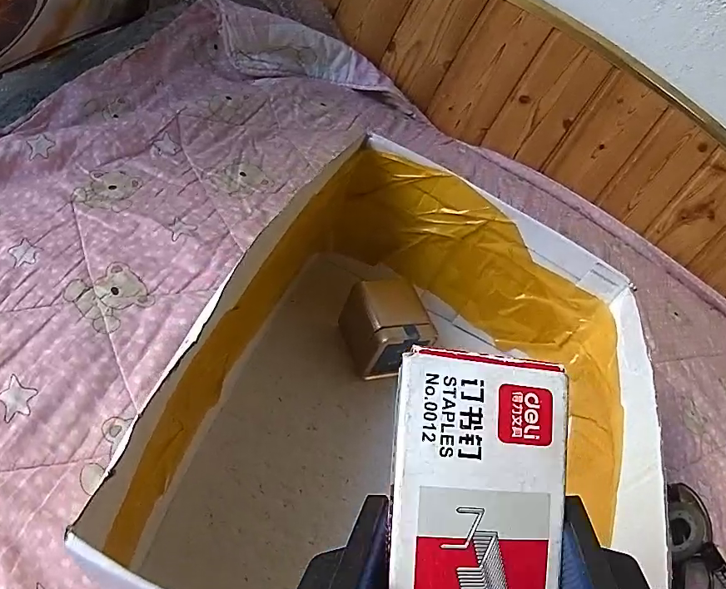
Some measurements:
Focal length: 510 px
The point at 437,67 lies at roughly 66 cm from the camera.
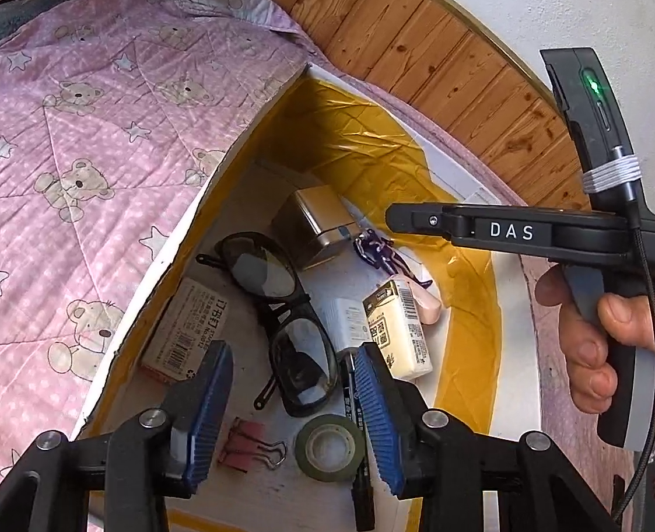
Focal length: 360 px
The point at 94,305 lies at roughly 20 cm from the camera.
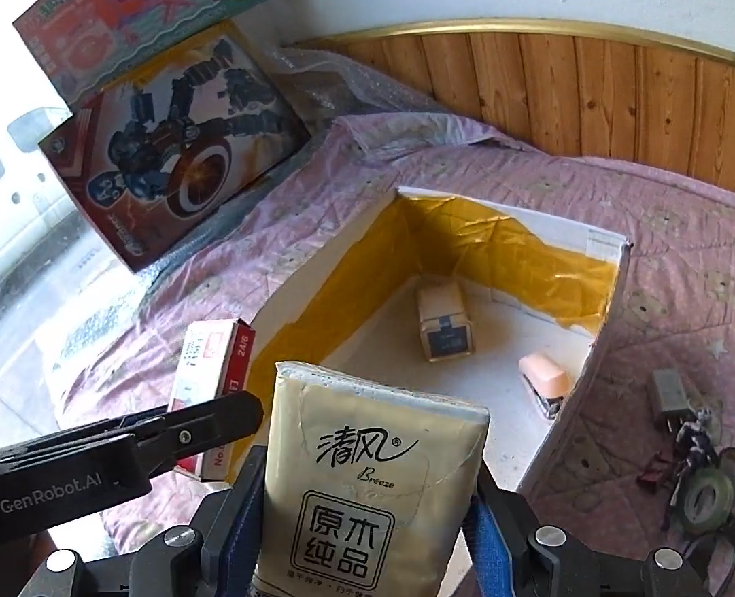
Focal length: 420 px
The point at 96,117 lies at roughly 59 cm from the camera.
